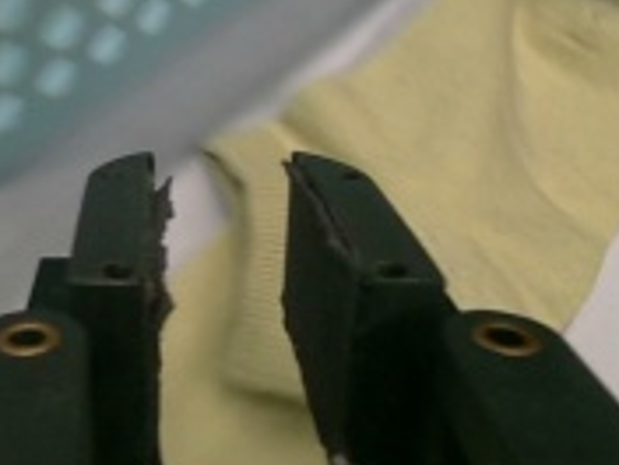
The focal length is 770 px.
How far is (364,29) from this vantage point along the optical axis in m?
0.22

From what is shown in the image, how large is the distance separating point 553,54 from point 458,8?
31 mm

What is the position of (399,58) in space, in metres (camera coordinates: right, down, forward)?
(0.023, -0.047, 0.212)

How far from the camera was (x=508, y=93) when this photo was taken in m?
0.22

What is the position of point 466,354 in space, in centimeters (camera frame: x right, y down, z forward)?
(1.3, 1.1, 7.3)

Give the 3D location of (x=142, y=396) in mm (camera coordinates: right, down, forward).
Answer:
(-18, 17, 81)

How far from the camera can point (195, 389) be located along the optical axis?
15.2cm

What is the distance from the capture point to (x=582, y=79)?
0.23m

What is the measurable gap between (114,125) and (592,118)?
5.21 inches

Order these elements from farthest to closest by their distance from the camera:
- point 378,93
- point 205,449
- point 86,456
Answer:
point 378,93, point 205,449, point 86,456

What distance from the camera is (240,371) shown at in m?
0.15

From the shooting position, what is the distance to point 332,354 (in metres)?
0.09

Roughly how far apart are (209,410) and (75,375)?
0.09 meters

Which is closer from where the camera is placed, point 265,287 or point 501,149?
point 265,287

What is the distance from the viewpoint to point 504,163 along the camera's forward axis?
0.678 ft

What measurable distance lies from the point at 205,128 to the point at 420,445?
120 millimetres

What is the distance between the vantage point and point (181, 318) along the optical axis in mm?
160

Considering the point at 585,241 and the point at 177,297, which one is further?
the point at 585,241

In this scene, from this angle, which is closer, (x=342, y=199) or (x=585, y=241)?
(x=342, y=199)

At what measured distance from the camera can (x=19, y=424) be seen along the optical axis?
5.9cm

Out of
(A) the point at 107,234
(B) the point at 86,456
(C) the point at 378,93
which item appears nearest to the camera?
(B) the point at 86,456

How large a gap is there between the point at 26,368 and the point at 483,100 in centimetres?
16.9
